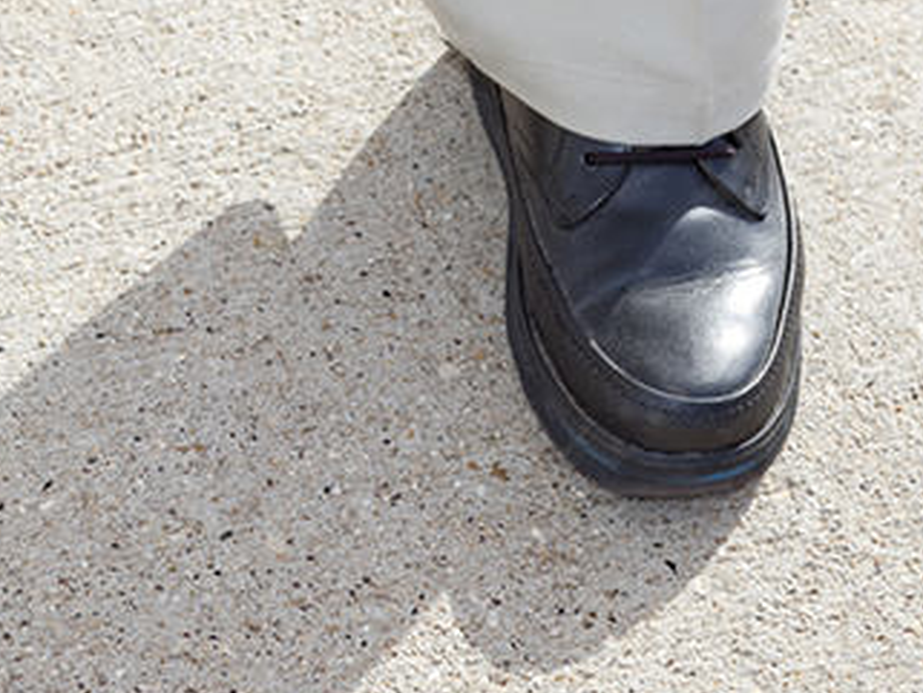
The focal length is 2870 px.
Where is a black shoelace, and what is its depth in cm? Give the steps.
Pixel: (662, 153)
Edges: (585, 159), (737, 150)
Apparent size = √((737 − 585)² + (159 − 150)²) = 152 px
True size ≈ 5.9 cm
Depth = focal length × true size ÷ apparent size = 2870 × 5.9 ÷ 152 = 111.4 cm
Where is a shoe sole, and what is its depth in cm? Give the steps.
Pixel: (590, 432)
Edges: (473, 84), (714, 493)
Apparent size = √((714 − 473)² + (493 − 84)²) = 475 px
True size ≈ 18.1 cm
Depth = focal length × true size ÷ apparent size = 2870 × 18.1 ÷ 475 = 109.4 cm
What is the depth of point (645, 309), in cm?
110.2
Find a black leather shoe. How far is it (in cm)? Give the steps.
Pixel: (651, 300)
Edges: (475, 70), (726, 490)
Apparent size = √((726 − 475)² + (490 − 70)²) = 489 px
True size ≈ 18.8 cm
Depth = focal length × true size ÷ apparent size = 2870 × 18.8 ÷ 489 = 110.3 cm
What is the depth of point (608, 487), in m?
1.101
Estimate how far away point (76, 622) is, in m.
1.079
